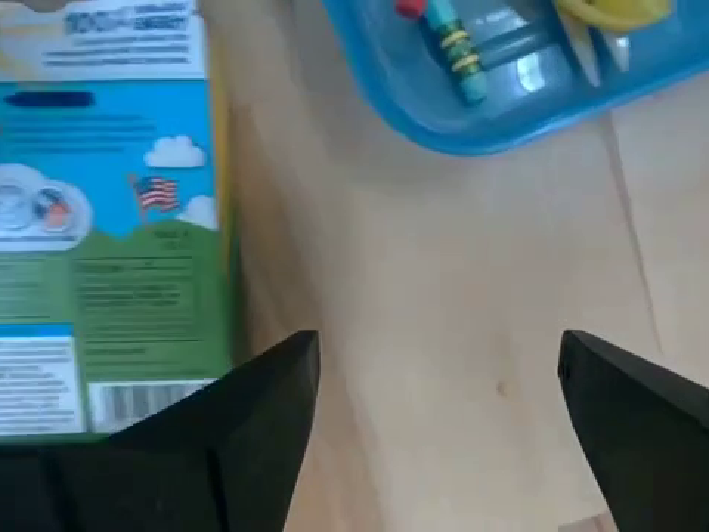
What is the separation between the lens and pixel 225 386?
7.6cm

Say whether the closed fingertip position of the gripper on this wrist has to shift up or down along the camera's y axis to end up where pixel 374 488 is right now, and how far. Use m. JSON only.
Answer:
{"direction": "down", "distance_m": 0.050}

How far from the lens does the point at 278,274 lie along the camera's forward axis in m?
0.140

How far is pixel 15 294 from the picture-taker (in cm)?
11.1

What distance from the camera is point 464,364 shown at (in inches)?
5.52

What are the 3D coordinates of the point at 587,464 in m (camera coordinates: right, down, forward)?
(0.073, 0.062, 0.142)

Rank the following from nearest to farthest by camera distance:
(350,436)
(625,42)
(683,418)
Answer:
(683,418) → (625,42) → (350,436)

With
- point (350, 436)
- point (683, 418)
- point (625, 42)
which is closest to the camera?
point (683, 418)

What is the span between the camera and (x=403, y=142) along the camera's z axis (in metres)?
0.132

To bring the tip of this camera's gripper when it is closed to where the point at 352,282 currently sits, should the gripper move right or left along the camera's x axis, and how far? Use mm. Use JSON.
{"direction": "left", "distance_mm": 21}

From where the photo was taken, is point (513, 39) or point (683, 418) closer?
point (683, 418)

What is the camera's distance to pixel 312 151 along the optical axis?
134 millimetres

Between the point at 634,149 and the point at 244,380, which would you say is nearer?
the point at 244,380

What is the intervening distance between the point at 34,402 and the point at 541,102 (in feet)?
0.472

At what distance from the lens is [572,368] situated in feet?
0.317

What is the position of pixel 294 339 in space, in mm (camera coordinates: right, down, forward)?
(-12, 15, 99)

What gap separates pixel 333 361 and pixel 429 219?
0.165 ft

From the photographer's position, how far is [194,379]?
11.3cm

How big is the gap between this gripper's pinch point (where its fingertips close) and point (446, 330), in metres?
0.032

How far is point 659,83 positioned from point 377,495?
0.143 metres

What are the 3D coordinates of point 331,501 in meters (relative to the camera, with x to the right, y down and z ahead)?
(-0.007, 0.073, 0.149)

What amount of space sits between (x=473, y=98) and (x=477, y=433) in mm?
98

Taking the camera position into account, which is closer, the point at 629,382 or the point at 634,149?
the point at 629,382

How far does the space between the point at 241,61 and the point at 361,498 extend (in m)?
0.133

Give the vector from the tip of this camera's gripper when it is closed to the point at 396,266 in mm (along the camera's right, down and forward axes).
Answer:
(-8, -19, 30)

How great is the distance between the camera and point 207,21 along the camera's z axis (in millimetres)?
130
